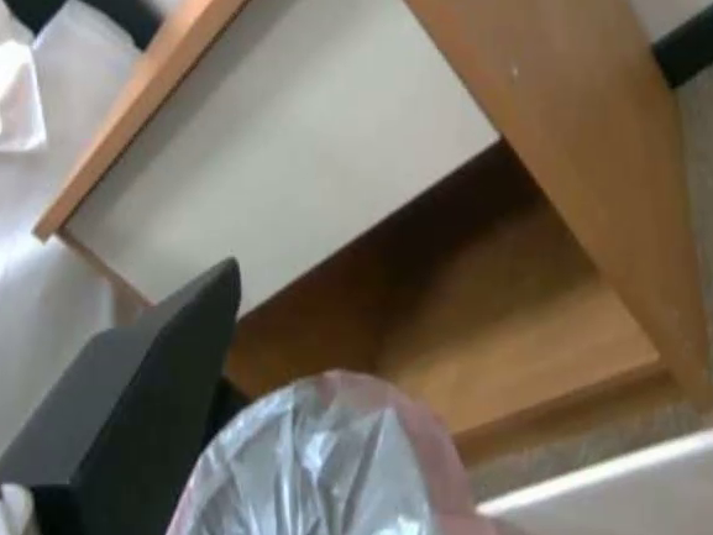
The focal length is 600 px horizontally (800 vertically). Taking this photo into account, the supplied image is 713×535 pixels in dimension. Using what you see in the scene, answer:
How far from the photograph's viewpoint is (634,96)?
0.559 m

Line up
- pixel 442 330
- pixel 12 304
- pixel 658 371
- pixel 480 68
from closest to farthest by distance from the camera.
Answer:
pixel 480 68
pixel 658 371
pixel 12 304
pixel 442 330

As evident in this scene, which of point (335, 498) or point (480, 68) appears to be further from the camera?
point (480, 68)

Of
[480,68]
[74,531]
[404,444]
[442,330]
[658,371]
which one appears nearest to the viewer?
[74,531]

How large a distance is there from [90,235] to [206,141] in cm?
16.4

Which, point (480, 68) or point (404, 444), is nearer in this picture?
point (404, 444)

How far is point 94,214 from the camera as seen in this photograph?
1.708 feet

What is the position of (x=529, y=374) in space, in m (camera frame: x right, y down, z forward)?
(0.164, 0.076, 0.563)

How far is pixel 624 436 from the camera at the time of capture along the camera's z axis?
20.88 inches

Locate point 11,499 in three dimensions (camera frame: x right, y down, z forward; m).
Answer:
(-0.041, 0.020, 0.079)

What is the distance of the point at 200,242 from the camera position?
510 millimetres

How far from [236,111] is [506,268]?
35.2cm

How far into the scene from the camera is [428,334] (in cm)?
71.1

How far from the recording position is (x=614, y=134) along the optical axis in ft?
1.611

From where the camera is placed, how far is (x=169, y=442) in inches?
4.03

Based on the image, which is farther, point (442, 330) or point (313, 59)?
point (442, 330)

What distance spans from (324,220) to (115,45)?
44.3 centimetres

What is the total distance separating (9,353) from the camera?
568mm

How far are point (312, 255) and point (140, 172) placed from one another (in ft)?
0.446

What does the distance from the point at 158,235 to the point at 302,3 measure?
0.233m

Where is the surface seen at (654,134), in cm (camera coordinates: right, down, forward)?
(30.2, -10.1, 57.1)

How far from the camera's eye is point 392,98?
37.5 centimetres

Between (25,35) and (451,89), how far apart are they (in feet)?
1.842
